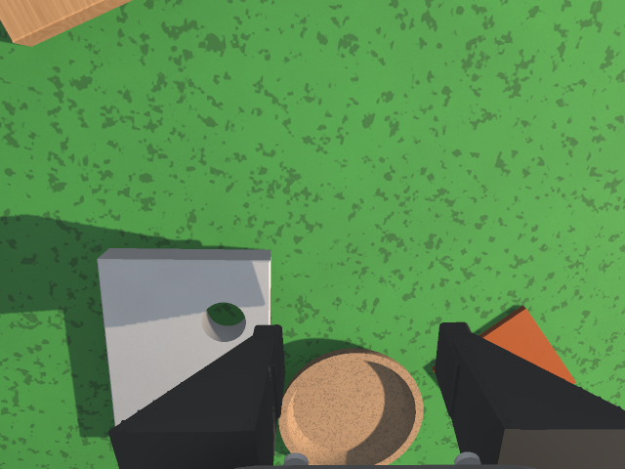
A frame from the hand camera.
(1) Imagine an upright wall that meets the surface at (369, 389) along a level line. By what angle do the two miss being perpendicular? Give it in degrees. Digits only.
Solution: 0
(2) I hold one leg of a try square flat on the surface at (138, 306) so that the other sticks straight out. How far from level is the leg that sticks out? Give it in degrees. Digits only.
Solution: 90
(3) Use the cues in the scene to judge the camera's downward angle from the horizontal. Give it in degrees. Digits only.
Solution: 73
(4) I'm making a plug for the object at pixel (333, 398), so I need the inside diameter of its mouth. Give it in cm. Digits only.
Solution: 6
